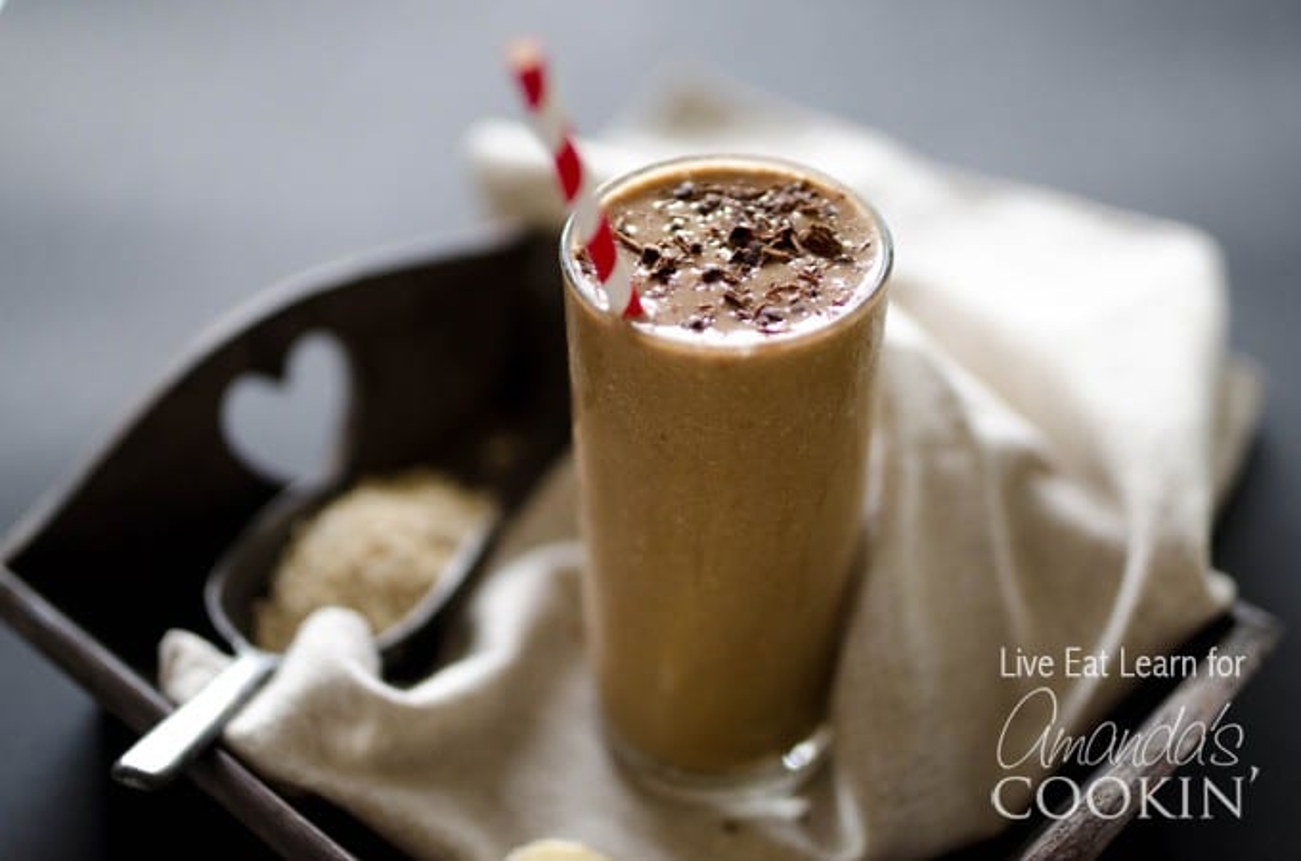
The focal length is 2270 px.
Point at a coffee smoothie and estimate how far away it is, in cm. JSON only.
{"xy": [722, 456], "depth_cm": 50.6}
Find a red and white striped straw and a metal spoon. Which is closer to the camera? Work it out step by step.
Red and white striped straw: pixel (573, 176), depth ≈ 47.7 cm
Metal spoon: pixel (255, 661), depth ≈ 54.7 cm
Depths: 47.7 < 54.7
Closer: red and white striped straw
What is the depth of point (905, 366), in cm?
59.0
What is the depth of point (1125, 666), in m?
0.553
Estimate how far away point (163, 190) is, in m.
0.763
